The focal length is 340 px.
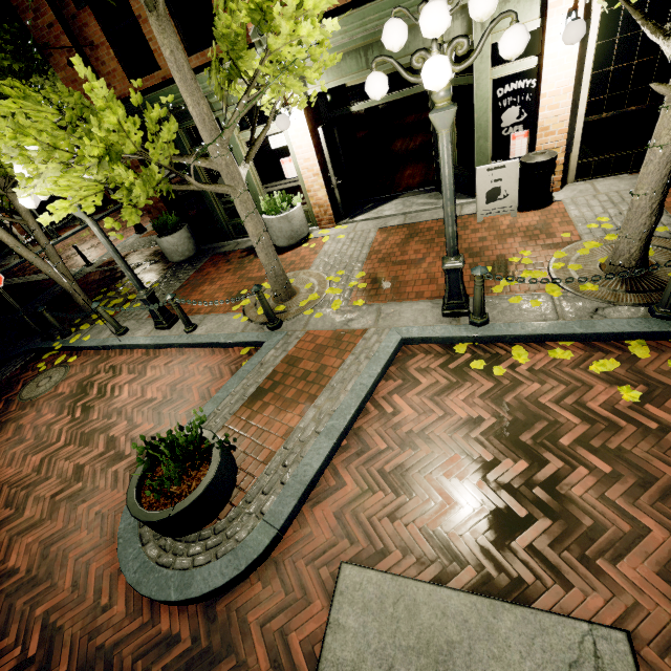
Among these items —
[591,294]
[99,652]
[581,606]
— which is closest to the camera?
[581,606]

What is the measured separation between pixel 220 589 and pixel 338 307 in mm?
4151

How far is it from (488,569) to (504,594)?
18 cm

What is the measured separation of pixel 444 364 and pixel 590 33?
245 inches

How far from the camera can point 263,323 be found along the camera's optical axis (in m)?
6.20

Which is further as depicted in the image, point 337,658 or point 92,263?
point 92,263

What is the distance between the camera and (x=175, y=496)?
3.33m

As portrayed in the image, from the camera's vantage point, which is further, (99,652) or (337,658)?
(99,652)

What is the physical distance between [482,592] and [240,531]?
2234mm

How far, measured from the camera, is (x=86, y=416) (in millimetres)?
5785

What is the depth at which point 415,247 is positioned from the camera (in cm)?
686

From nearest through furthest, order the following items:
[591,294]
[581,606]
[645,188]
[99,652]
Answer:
[581,606] < [99,652] < [645,188] < [591,294]

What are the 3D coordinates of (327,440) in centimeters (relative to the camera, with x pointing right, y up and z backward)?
(-9, -122, -388)

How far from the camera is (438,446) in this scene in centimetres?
363

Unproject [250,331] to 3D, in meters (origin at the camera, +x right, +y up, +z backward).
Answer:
(-1.56, 0.07, -6.14)

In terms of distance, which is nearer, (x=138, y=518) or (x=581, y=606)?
(x=581, y=606)

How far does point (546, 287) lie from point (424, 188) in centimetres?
549

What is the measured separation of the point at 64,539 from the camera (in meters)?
4.04

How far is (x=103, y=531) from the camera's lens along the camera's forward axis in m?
3.98

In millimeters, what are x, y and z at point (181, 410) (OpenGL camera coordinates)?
(-2391, -1167, -5223)

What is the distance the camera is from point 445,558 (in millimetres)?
2855

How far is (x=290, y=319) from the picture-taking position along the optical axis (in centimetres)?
607

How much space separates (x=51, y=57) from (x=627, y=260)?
1225 centimetres
